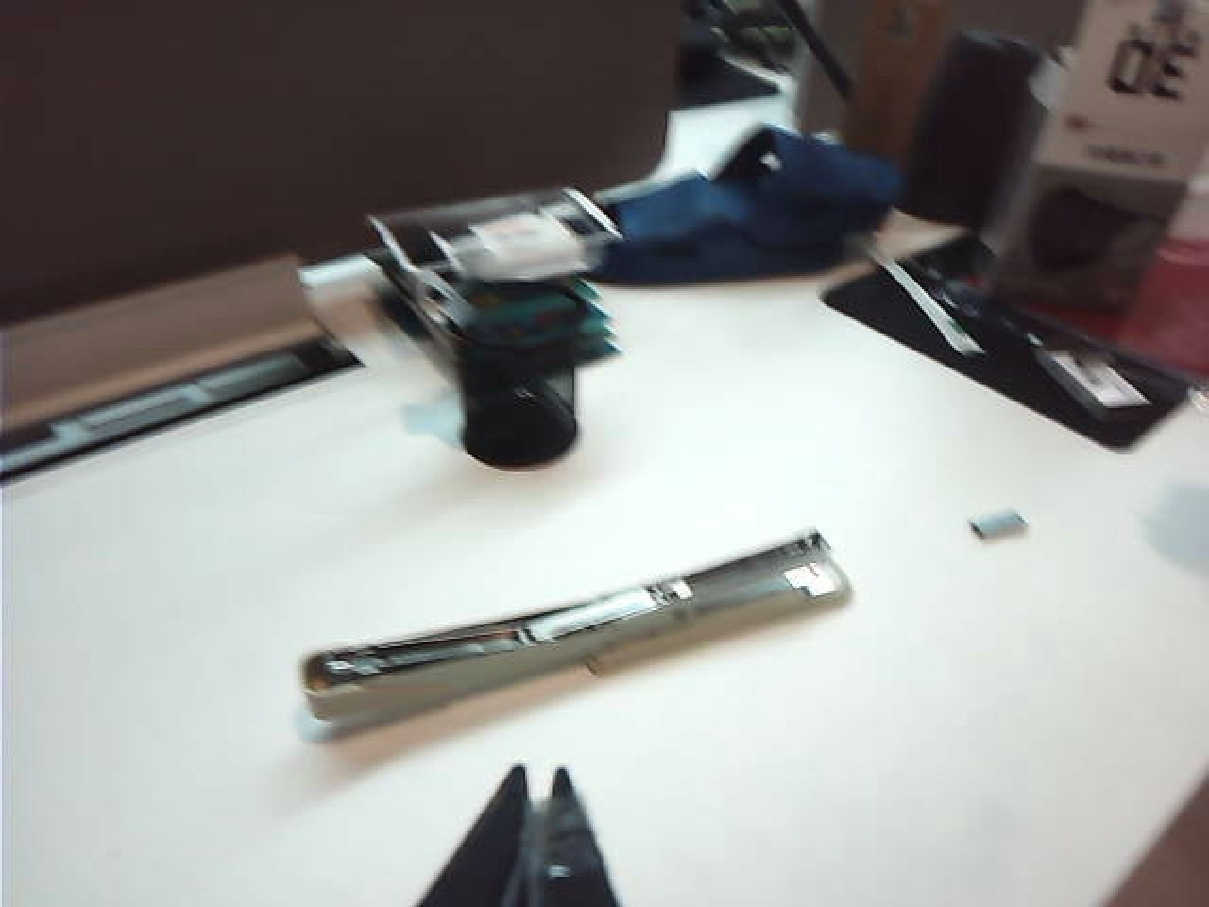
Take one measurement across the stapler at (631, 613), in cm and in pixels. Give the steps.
Real size ≈ 27.6 cm
Edge pixels: (307, 700), (831, 561)
Size in the image = √((831 − 307)² + (700 − 561)²) = 542 px
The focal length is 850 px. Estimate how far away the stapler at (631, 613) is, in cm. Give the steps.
Depth = focal length × real size / size in the image = 850 × 27.6 / 542 = 43.3 cm
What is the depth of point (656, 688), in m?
0.435
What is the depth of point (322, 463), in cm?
56.2
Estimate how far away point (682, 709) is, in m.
0.426
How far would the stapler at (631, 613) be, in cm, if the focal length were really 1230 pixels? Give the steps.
Depth = focal length × real size / size in the image = 1230 × 27.6 / 542 = 62.6 cm
